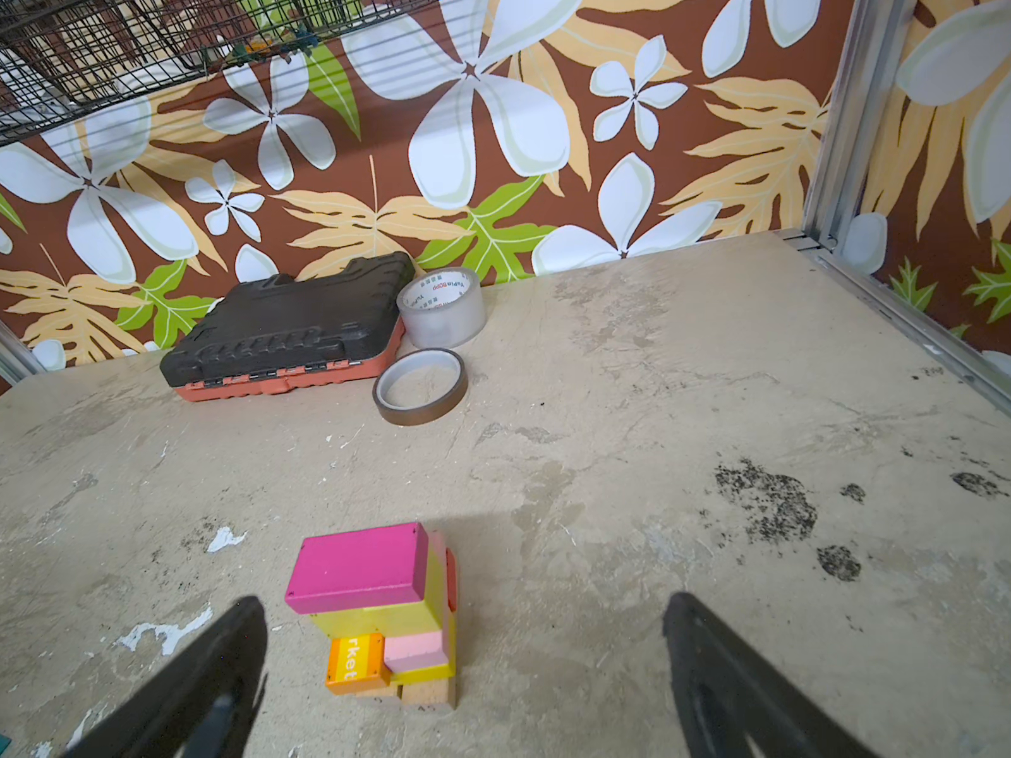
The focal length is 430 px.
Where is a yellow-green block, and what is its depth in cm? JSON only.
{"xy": [402, 619], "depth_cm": 19.5}
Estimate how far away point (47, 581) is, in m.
0.350
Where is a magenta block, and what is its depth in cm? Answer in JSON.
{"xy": [356, 570], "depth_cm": 18.8}
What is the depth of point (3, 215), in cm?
58.5
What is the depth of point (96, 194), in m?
0.559
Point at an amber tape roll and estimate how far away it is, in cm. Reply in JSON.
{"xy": [427, 359], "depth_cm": 44.4}
